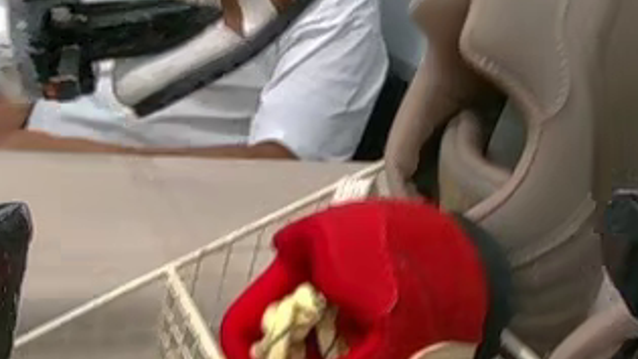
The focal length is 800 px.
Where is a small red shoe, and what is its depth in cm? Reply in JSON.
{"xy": [361, 343], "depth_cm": 21.6}
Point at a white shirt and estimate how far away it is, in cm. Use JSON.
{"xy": [306, 94], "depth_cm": 96.2}
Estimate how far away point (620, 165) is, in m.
0.246
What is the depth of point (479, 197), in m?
0.263
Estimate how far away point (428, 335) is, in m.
0.217
